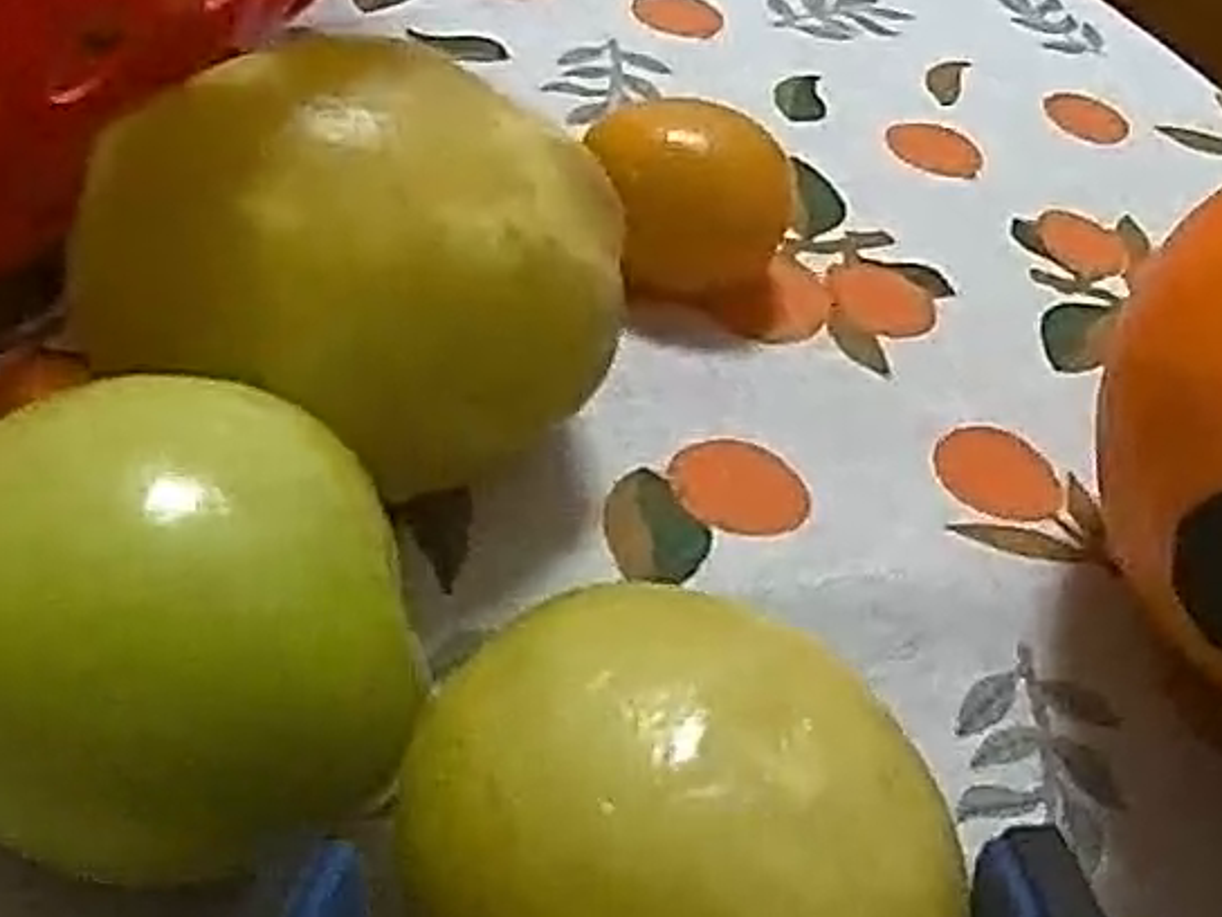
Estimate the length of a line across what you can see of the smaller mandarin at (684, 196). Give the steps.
Actual size ≈ 3.3 cm
Opposite edges: (655, 303), (711, 102)
Size in the image = √((711 − 655)² + (303 − 102)²) = 209 px
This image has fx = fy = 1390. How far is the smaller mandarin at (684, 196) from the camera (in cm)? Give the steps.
Distance from the camera = focal length × actual size / size in the image = 1390 × 3.3 / 209 = 21.9 cm
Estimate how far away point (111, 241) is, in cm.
14.2
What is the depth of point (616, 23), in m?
0.29
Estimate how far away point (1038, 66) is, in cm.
31.0
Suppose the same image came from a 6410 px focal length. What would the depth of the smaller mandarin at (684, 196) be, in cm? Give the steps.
Distance from the camera = focal length × actual size / size in the image = 6410 × 3.3 / 209 = 101.2 cm
